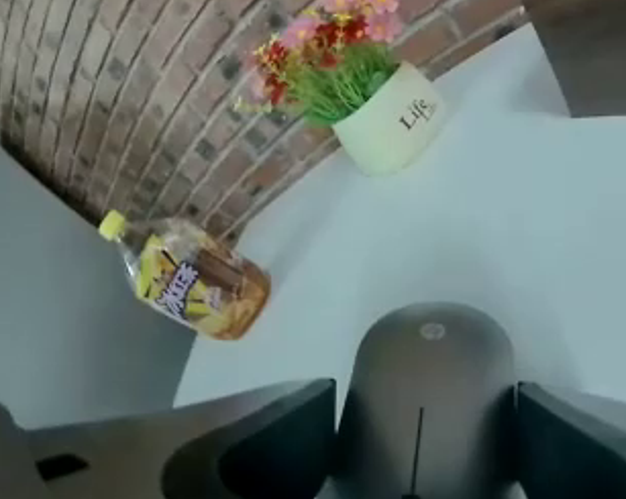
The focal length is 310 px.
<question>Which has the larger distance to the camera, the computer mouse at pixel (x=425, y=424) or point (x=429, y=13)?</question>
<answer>point (x=429, y=13)</answer>
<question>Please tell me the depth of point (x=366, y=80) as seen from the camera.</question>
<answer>roughly 28.8 centimetres</answer>
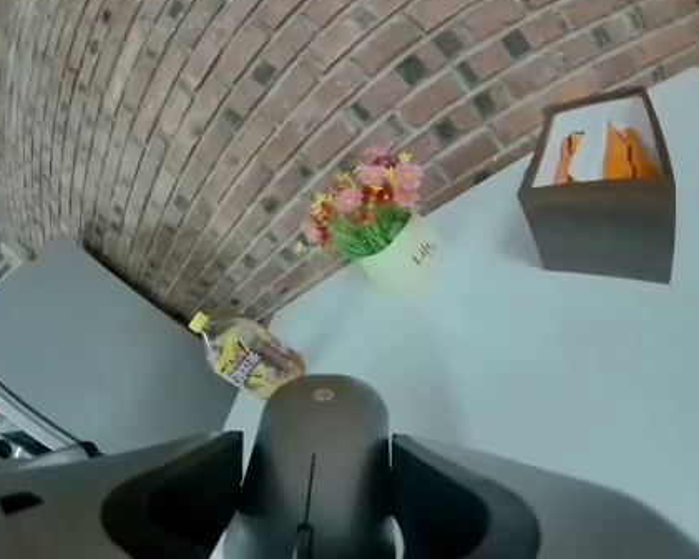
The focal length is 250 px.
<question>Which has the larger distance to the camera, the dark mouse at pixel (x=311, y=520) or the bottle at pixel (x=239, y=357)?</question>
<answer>the bottle</answer>
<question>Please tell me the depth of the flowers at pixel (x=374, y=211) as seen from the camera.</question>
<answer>roughly 33.4 centimetres</answer>
